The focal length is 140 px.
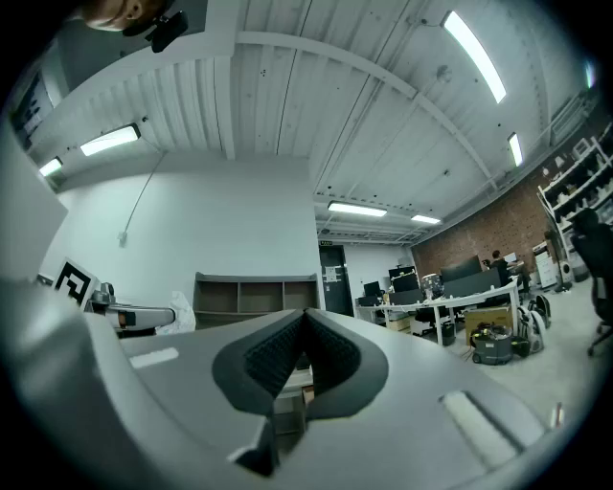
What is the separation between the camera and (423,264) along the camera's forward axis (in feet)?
14.158

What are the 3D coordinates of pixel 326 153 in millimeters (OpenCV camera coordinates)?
(254, -1210, 1799)

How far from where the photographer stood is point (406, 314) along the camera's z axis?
2.509m

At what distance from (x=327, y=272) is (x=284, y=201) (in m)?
3.063

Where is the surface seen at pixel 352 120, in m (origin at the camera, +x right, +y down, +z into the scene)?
(0.529, -1.424, 1.357)

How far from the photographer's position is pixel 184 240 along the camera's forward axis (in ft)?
3.354

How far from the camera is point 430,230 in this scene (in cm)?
407.7

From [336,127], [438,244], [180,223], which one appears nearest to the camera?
[180,223]

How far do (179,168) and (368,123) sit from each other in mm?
2308

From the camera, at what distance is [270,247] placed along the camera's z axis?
1.218 metres

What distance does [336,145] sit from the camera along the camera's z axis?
5.538 ft

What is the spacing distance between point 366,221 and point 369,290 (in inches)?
69.66

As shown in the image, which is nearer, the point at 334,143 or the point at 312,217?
the point at 312,217

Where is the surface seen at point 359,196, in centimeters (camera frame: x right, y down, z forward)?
(102.9, -89.5, 270.6)

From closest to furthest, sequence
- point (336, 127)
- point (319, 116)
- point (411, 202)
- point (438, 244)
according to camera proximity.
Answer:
point (319, 116) < point (336, 127) < point (411, 202) < point (438, 244)

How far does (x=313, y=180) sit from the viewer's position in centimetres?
225.0

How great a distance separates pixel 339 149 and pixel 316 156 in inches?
12.89

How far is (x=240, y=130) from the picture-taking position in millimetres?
1357

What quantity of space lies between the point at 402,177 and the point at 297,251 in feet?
7.885

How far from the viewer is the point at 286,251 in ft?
4.088

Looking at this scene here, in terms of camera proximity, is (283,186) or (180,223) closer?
(180,223)

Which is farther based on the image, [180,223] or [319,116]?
[319,116]

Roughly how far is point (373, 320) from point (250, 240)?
13.007ft
